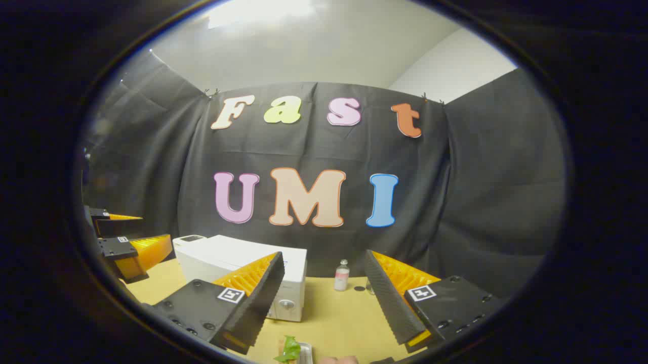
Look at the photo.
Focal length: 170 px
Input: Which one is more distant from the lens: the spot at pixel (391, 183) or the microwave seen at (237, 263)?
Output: It's the spot at pixel (391, 183).
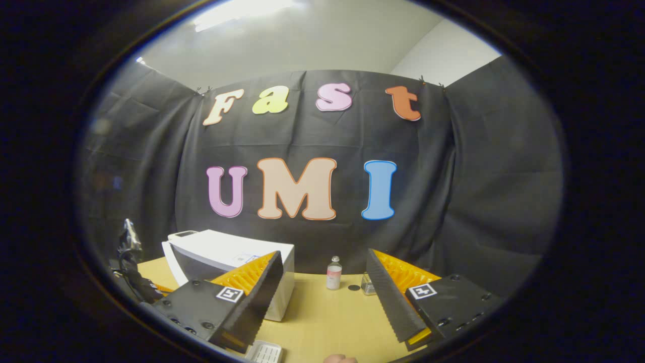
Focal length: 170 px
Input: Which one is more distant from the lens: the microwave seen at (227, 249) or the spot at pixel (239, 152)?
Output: It's the spot at pixel (239, 152).
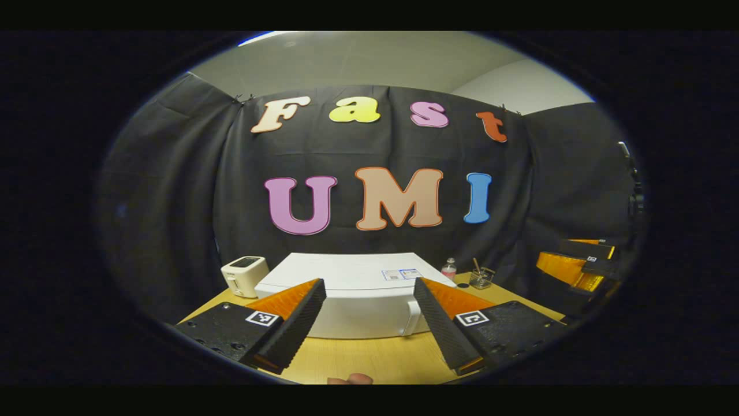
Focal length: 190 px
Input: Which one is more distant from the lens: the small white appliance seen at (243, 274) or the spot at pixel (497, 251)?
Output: It's the spot at pixel (497, 251).
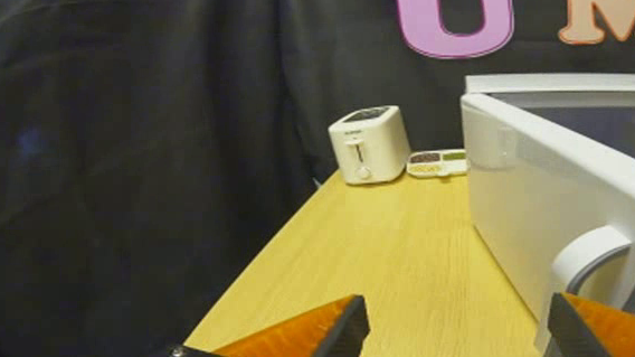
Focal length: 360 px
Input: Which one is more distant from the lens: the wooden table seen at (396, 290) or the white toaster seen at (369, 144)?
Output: It's the white toaster.
